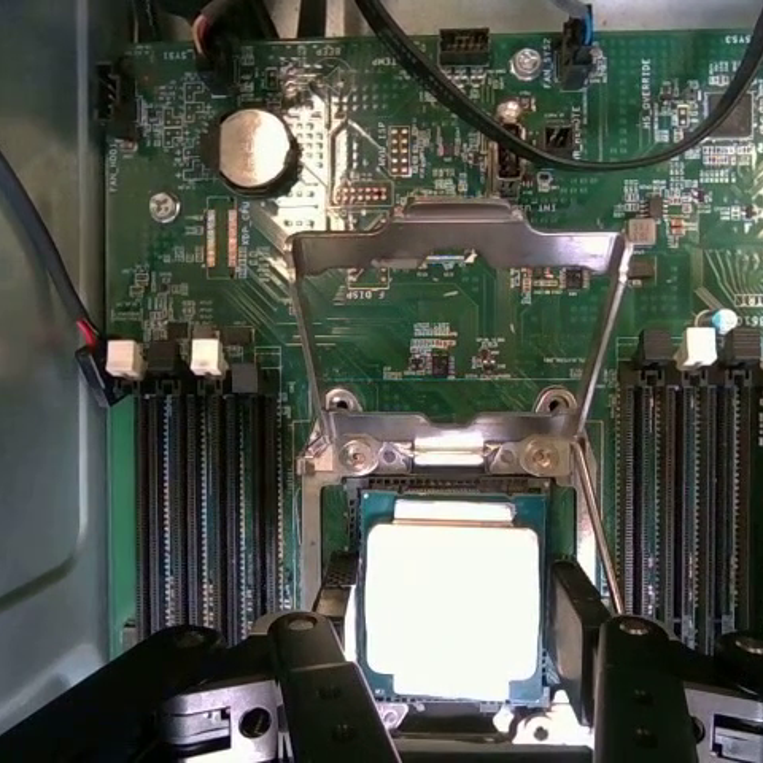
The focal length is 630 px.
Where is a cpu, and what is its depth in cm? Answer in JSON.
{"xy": [452, 608], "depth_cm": 15.4}
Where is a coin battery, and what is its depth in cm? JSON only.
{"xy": [253, 148], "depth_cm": 15.8}
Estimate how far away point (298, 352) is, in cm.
16.3
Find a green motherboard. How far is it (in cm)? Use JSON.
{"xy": [452, 342], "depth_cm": 16.2}
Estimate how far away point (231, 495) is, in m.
0.161
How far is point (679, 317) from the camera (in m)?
0.159
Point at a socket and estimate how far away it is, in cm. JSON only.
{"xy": [312, 525], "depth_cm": 16.2}
